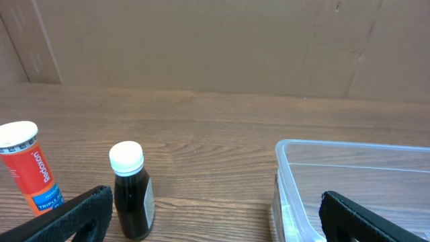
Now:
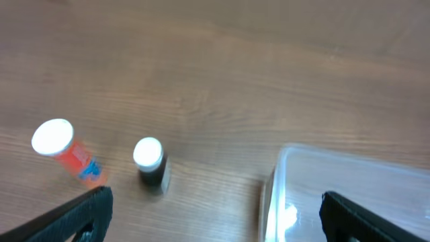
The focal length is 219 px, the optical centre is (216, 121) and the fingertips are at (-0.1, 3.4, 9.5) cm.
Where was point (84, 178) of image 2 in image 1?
[44, 207]
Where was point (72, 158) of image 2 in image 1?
[32, 161]
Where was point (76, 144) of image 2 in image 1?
[38, 148]
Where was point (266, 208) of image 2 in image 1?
[280, 230]
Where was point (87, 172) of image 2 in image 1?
[48, 196]
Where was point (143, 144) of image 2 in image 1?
[120, 145]
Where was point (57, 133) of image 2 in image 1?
[19, 129]
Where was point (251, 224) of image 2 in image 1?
out of view
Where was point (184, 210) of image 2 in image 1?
out of view
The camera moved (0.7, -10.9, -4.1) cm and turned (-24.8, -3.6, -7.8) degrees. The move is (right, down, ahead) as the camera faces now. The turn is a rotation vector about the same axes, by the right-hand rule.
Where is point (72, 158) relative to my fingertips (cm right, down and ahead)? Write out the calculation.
Same point in image 1: (32, 161)
Lens distortion: small
Without the rotation = (32, 161) rotated by (24.8, 3.6, 7.8) degrees = (51, 41)
Disparity in y = 41 - 158 = -117 px
Pixels from centre = 41 - 121 = -80 px
Depth = (focal length × move down - pixels from centre × move ahead) / disparity = (219 × (-10.9) - (-80) × (-4.1)) / (-117) = (-2387.1 - 328) / (-117) = -2715.1 / (-117) = 23.2 cm
Right of the camera = (x - centre x) × depth / focal length = (72 - 216) × 23.2 / 219 = -15.3 cm
Down from the camera = (y - centre y) × depth / focal length = (158 - 121) × 23.2 / 219 = 3.9 cm
Offset = (right, down, depth) - fingertips = (-15.3, 3.9, 23.2) - (-0.1, 3.4, 9.5) = (-15.2, 0.5, 13.7) cm
Between the fingers? no
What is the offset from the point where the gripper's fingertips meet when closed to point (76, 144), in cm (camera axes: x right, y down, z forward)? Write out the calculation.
Same point in image 1: (38, 148)
Lens distortion: small
Without the rotation = (38, 148) rotated by (24.8, 3.6, 7.8) degrees = (54, 27)
Disparity in y = 27 - 144 = -117 px
Pixels from centre = 27 - 121 = -94 px
Depth = (focal length × move down - pixels from centre × move ahead) / disparity = (219 × (-10.9) - (-94) × (-4.1)) / (-117) = (-2387.1 - 385.4) / (-117) = -2772.5 / (-117) = 23.7 cm
Right of the camera ≈ -15.3 cm
Down from the camera ≈ 2.5 cm
Offset = (right, down, depth) - fingertips = (-15.3, 2.5, 23.7) - (-0.1, 3.4, 9.5) = (-15.2, -0.9, 14.2) cm
Between the fingers? no
